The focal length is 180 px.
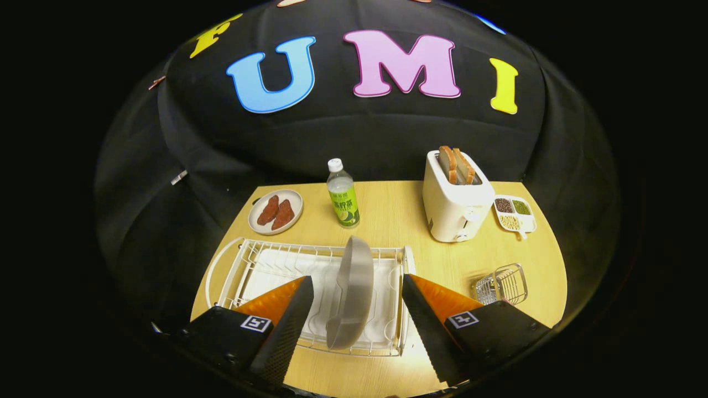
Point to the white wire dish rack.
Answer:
(243, 264)

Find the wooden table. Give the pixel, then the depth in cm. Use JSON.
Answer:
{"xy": [393, 215], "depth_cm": 49.6}

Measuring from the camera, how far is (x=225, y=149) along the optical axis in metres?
0.544

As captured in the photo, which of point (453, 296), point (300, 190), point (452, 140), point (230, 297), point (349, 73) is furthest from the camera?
point (300, 190)

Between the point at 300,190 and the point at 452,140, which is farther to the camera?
the point at 300,190

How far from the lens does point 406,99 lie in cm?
43.2

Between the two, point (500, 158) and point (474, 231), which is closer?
point (474, 231)

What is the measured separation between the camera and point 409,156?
1.928ft

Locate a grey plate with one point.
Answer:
[352, 292]

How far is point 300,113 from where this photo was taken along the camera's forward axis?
463 millimetres

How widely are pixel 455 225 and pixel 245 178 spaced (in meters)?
0.782

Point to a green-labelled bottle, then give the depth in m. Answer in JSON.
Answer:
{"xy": [342, 194], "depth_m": 0.376}

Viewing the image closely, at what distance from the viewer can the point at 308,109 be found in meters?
0.455

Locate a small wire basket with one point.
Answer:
[501,284]

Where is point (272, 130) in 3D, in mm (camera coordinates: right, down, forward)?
(-285, -288, 503)

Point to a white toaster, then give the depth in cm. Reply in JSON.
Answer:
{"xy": [456, 199], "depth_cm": 29.9}

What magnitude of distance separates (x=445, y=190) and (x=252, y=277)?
0.485 metres

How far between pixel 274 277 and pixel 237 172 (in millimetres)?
554

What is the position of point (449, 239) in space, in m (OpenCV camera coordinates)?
(0.212, 0.089, 0.381)

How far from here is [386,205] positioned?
531mm

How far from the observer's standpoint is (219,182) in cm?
65.5

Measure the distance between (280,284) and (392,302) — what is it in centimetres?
24.2

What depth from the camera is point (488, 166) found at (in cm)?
60.9
